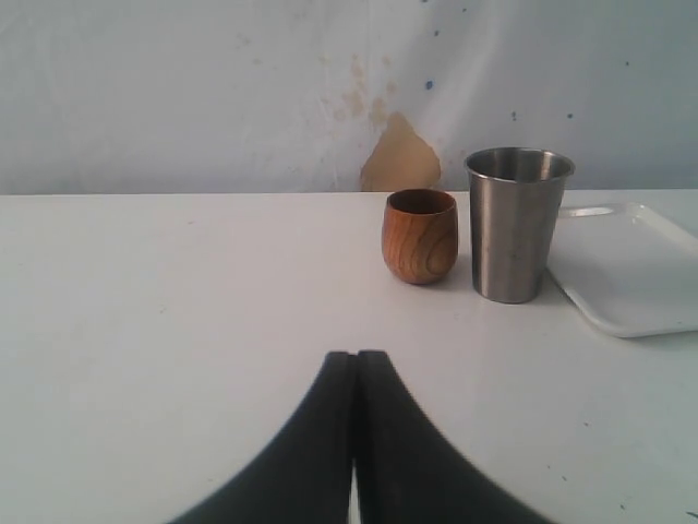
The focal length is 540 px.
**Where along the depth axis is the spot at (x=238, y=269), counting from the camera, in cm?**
54.8

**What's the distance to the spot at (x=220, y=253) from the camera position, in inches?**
22.9

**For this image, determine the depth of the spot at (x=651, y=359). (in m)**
0.402

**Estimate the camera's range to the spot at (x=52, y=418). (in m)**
0.369

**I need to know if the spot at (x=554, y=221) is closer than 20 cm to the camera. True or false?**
False.

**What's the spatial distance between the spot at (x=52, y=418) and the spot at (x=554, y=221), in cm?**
40.4

